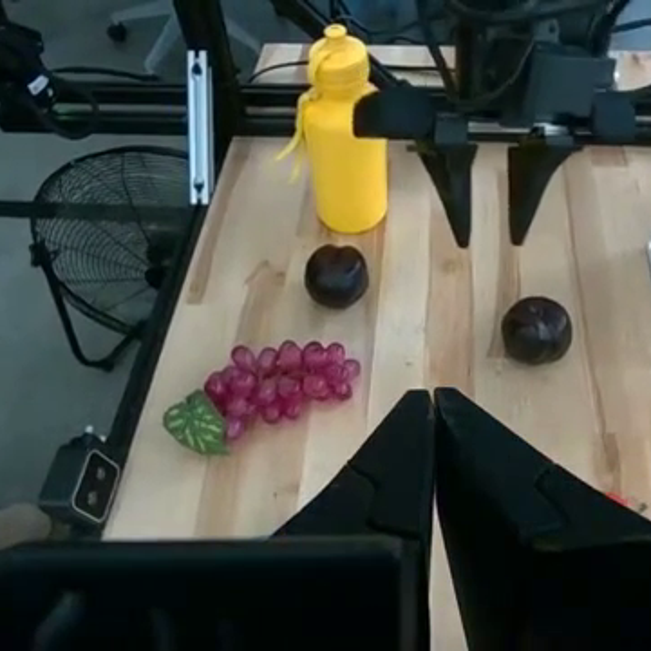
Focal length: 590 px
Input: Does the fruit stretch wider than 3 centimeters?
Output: Yep
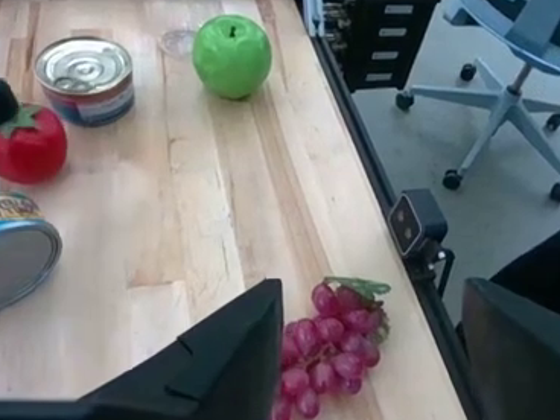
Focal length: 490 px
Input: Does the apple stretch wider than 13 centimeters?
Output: Nope
